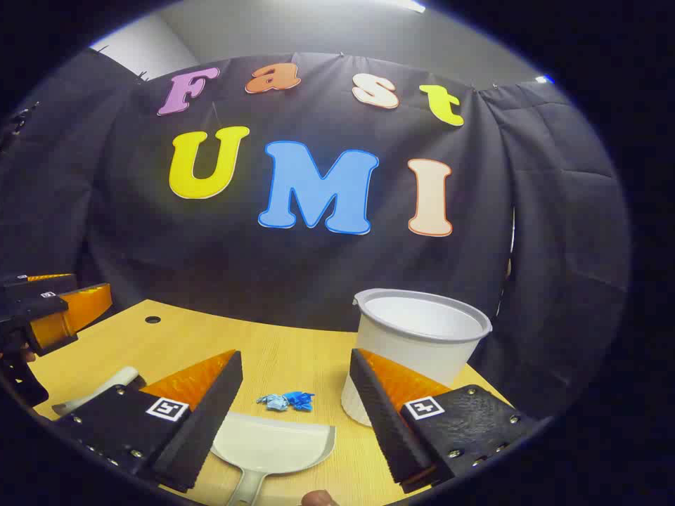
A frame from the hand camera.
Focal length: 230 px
Query: Give me the depth of the dustpan located at (x=271, y=444). Measure in inches.
Result: 7.5
Query: Could you work out the distance between the dustpan located at (x=271, y=444) and point (x=122, y=381) in inches?
Result: 9.5
Query: Guess how far the desk located at (x=183, y=344) is from the lens. Measure in inches.
Result: 15.4
Query: Is distance camera to point (x=173, y=357) smaller than 6.4 inches? (yes/no)
Result: no
